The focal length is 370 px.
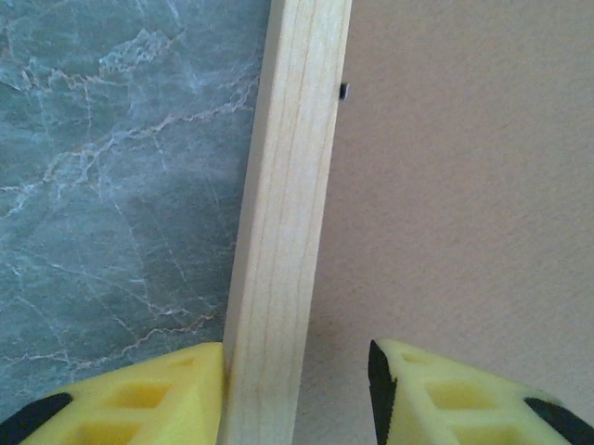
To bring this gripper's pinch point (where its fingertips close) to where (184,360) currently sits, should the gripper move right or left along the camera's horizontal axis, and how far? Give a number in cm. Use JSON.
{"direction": "left", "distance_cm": 2.5}

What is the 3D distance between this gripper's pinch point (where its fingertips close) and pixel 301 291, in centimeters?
1.7

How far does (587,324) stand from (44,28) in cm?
22.1

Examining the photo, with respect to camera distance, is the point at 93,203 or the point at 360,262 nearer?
the point at 93,203

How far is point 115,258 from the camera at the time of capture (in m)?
0.10

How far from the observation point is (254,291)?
0.09 meters

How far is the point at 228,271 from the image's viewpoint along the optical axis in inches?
4.48

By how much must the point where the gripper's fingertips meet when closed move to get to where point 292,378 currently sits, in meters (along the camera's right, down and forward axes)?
(-0.001, 0.006, 0.002)

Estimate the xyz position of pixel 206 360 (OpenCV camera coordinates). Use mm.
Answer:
(-19, 30, 80)

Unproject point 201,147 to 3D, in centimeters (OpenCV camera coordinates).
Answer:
(-2.8, -2.3, 11.1)

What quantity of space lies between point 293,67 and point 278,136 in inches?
0.74

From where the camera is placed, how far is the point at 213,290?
0.11m

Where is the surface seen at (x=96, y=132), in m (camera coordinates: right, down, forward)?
(-0.056, -0.026, 0.103)

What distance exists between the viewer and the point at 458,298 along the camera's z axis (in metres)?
0.14

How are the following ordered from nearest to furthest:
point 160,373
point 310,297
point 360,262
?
point 160,373 → point 310,297 → point 360,262

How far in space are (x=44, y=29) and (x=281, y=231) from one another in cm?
8.5

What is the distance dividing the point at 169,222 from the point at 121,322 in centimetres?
3.2

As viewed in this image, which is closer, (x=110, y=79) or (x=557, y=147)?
(x=110, y=79)

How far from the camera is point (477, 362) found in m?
0.14

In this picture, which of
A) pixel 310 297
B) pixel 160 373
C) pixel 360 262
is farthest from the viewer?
pixel 360 262

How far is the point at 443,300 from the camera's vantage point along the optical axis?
0.14 metres

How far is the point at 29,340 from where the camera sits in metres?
0.10

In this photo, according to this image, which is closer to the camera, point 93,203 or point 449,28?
point 93,203

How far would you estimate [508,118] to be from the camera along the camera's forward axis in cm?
13.7

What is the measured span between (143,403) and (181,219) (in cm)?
5.3

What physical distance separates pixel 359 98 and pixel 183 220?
0.07 meters

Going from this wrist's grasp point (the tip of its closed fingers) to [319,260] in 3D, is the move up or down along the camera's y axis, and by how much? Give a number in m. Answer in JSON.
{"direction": "up", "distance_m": 0.022}
